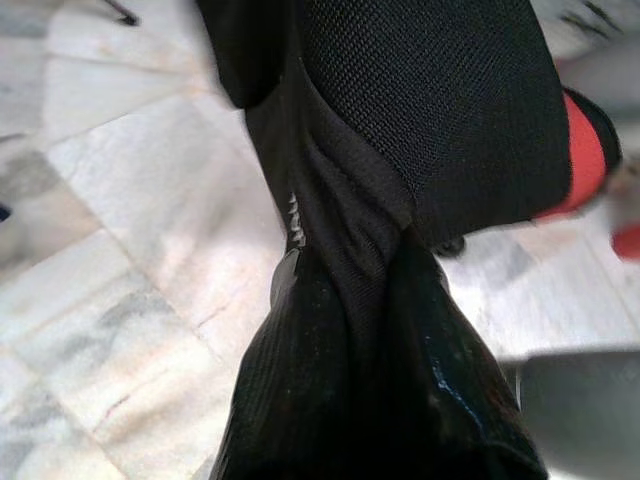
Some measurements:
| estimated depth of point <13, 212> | 85.4 cm |
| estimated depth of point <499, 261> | 86.9 cm |
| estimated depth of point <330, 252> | 7.1 cm |
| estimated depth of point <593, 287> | 87.4 cm |
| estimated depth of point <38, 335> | 79.9 cm |
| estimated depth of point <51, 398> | 77.7 cm |
